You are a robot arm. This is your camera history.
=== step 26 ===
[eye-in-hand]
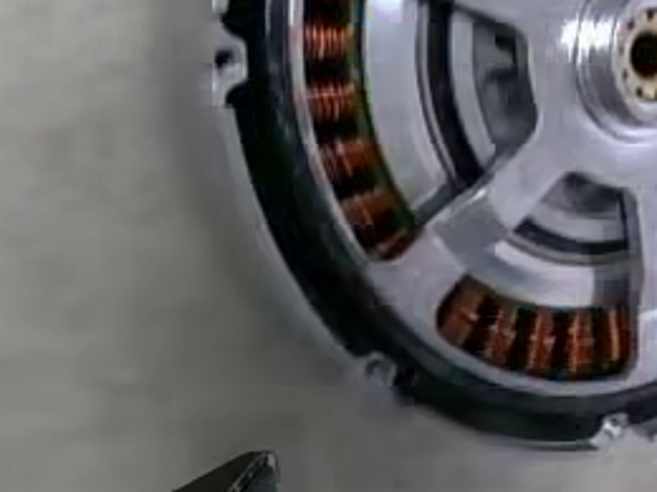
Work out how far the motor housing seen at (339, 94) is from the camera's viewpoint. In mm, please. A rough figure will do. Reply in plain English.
In camera coordinates, the motor housing seen at (339, 94) has a depth of 94 mm.
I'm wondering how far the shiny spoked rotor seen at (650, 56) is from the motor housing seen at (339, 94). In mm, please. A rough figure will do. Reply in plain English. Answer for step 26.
The segment joining the motor housing seen at (339, 94) and the shiny spoked rotor seen at (650, 56) has a length of 33 mm.
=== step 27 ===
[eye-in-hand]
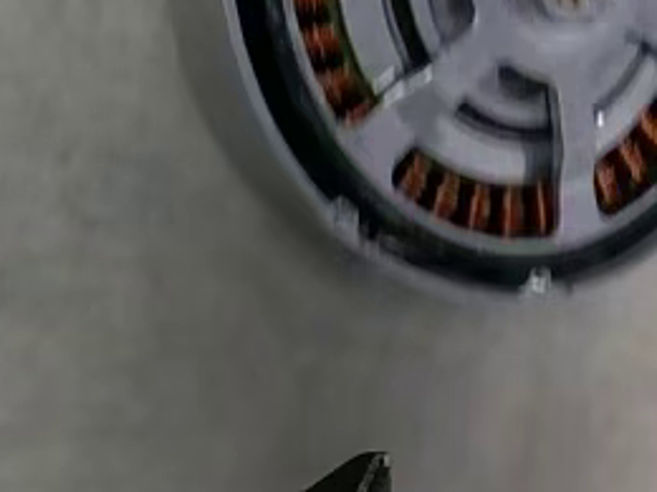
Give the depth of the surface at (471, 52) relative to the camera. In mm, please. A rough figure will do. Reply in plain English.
The surface at (471, 52) sits 131 mm from the camera.
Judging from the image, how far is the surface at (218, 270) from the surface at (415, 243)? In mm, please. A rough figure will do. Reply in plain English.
Taking depth into account, the surface at (218, 270) and the surface at (415, 243) are 29 mm apart.
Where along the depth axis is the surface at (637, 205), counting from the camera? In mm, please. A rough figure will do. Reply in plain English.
The surface at (637, 205) is at a depth of 147 mm.
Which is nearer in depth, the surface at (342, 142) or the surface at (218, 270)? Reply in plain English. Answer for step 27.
Of the surface at (342, 142) and the surface at (218, 270), nearest the camera position is the surface at (342, 142).
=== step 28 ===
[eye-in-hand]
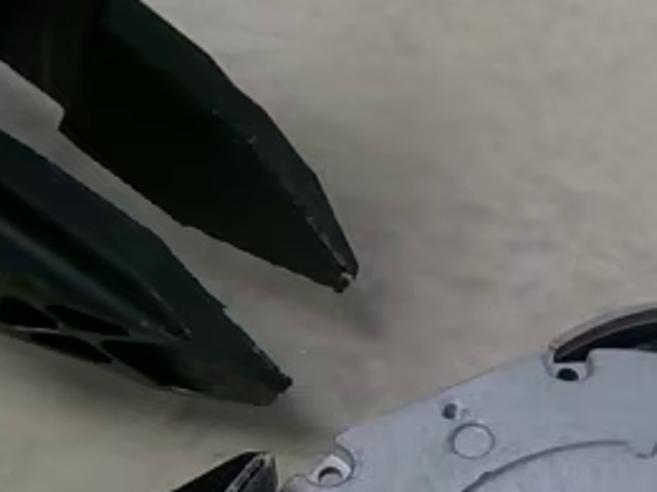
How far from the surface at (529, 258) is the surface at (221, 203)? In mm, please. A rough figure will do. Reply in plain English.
The surface at (221, 203) and the surface at (529, 258) are 56 mm apart.
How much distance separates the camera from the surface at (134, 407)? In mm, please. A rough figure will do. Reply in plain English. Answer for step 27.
The range from the camera to the surface at (134, 407) is 142 mm.
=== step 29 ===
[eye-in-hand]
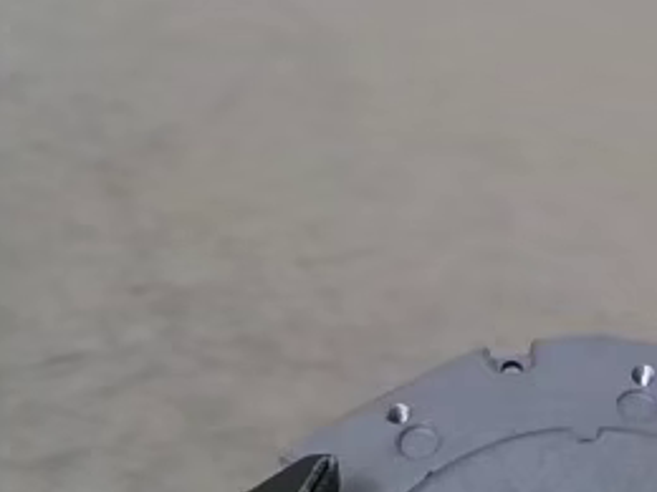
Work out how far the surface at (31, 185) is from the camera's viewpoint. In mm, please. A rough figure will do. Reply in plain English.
The camera sees the surface at (31, 185) at a depth of 180 mm.
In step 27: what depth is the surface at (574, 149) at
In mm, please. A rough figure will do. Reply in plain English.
The depth of the surface at (574, 149) is 139 mm.
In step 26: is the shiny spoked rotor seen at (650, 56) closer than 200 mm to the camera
yes
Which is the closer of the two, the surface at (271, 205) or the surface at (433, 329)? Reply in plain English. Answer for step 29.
Depth-wise, of the surface at (271, 205) and the surface at (433, 329), the nearer is the surface at (433, 329).
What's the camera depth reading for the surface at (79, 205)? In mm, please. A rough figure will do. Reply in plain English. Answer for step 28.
The distance from the camera to the surface at (79, 205) is 128 mm.
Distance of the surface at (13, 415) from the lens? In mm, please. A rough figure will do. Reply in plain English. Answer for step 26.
The distance between the lens and the surface at (13, 415) is 102 mm.
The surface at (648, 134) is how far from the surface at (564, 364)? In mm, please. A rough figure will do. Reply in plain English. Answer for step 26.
The Euclidean distance from the surface at (564, 364) to the surface at (648, 134) measures 27 mm.
